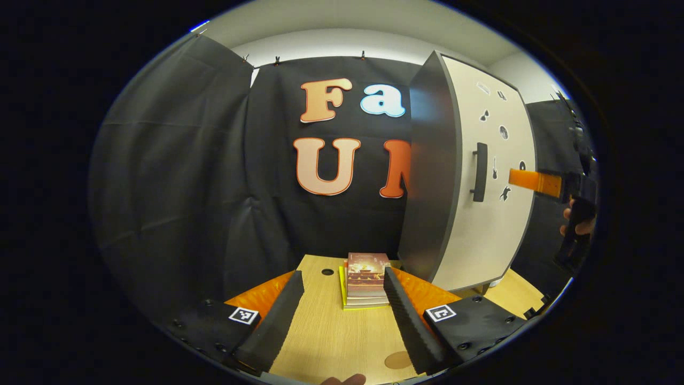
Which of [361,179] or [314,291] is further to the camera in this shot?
[361,179]

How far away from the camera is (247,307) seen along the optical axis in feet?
0.238

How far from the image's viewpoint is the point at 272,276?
884 millimetres

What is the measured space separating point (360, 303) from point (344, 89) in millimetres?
1126

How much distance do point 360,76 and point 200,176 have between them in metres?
1.006

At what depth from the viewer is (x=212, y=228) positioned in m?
0.581

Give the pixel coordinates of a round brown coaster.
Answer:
(398, 360)

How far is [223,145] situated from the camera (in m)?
0.617

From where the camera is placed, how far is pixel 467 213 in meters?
0.325

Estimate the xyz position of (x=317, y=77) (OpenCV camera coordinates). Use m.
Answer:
(-0.160, -0.779, 0.770)

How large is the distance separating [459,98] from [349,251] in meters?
0.905

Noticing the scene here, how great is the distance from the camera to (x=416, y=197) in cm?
58.6

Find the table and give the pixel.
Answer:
[332,342]

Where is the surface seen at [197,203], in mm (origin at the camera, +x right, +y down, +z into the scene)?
(-597, 39, 505)

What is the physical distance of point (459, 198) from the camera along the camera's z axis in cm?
32.3

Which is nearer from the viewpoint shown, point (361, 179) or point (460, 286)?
point (460, 286)

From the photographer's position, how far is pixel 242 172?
755 millimetres

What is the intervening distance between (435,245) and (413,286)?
0.340 metres
